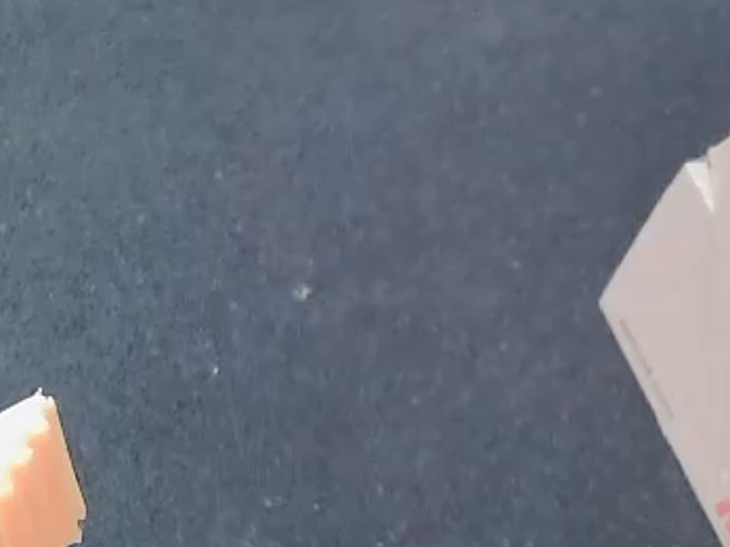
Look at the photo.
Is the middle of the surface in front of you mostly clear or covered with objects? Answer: Mostly clear, just small specks
Depth reading at pixel (454, 227)? Roughly is fine. Answer: 0.37 metres
How far away from the viewer does pixel (663, 49) sit? Roughly is fine. Answer: 0.40 metres
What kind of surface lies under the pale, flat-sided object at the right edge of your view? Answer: A dark, speckled surface
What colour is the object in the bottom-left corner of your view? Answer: Pale orange or peach
